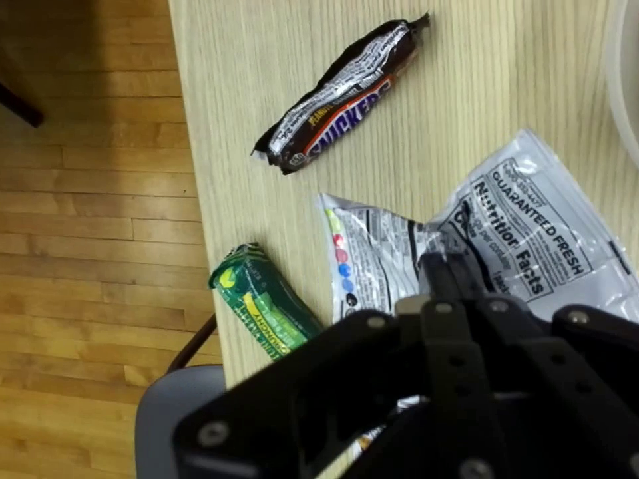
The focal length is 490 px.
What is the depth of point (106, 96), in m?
1.08
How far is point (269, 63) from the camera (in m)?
0.34
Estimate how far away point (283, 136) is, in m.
0.32
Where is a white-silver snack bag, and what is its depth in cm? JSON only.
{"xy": [520, 221], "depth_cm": 16.8}
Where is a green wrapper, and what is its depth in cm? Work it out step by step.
Pixel: (272, 311)
Endpoints: (241, 319), (286, 283)
Span in pixels = √((286 − 241)² + (319 − 283)²) = 58 px
Actual span ≈ 4.2 cm
Depth = focal length × actual span ÷ span in pixels = 490 × 4.2 ÷ 58 = 35.5 cm
